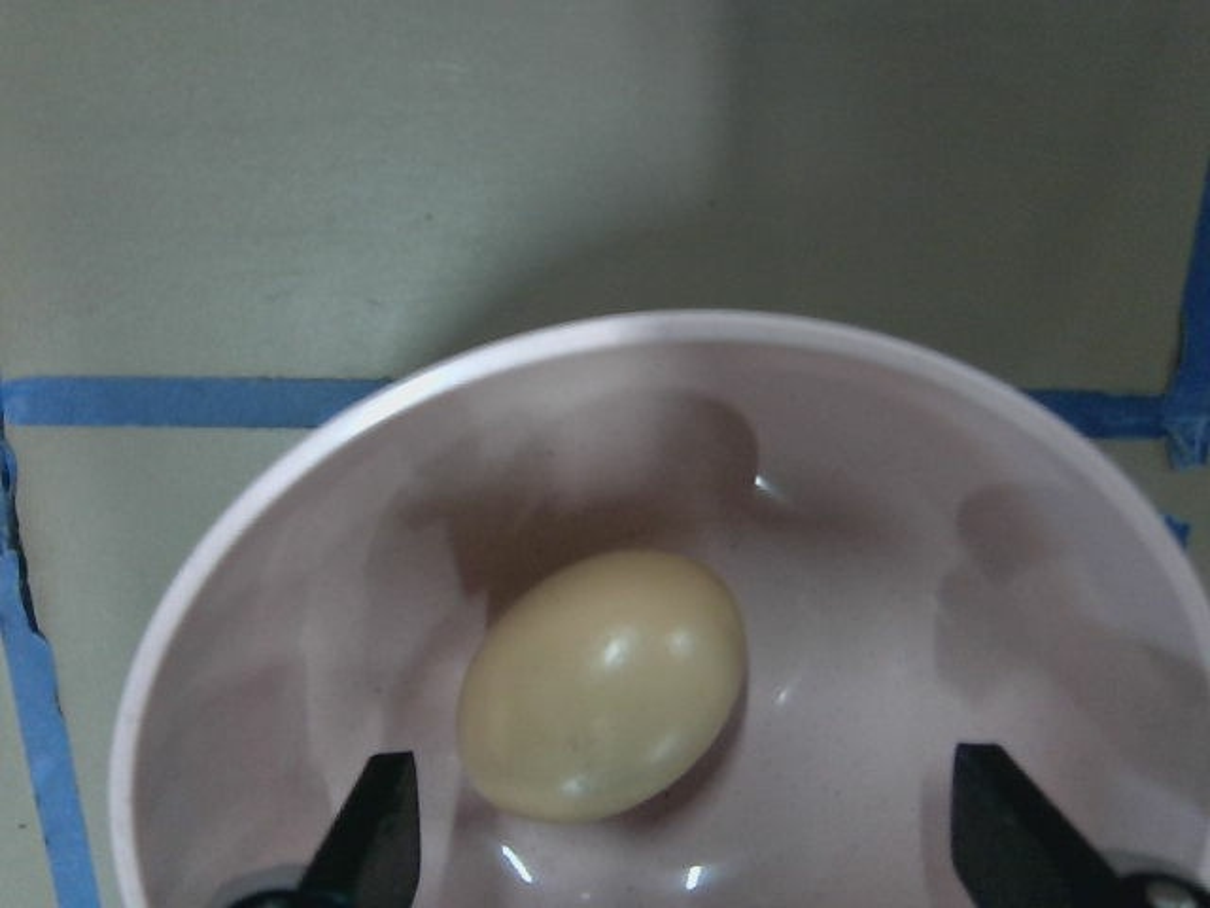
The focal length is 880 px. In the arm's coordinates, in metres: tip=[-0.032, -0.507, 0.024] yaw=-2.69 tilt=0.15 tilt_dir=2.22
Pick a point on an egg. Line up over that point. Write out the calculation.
Egg: at (598, 689)
Spot straight below the gripper: (678, 771)
Gap right in the picture ≈ -0.014 m
Gap up in the picture ≈ 0.022 m
Picture right, in the arm's axes = (cos(yaw), sin(yaw)) = (cos(-2.69), sin(-2.69)) = (-0.900, -0.436)
Picture up, in the arm's axes = (-sin(yaw), cos(yaw)) = (0.436, -0.900)
Move = gap right × picture right + gap up × picture up = -0.014 × (-0.900, -0.436) + 0.022 × (0.436, -0.900) = (0.022, -0.014) m
New position = tip + move = (-0.032, -0.507) + (0.022, -0.014) = (-0.010, -0.521) m
Length of the move = √(0.022² + (-0.014)²) = 0.026 m
Already lined up (within 0.02 m)? 0.026 ≥ 0.02, so no
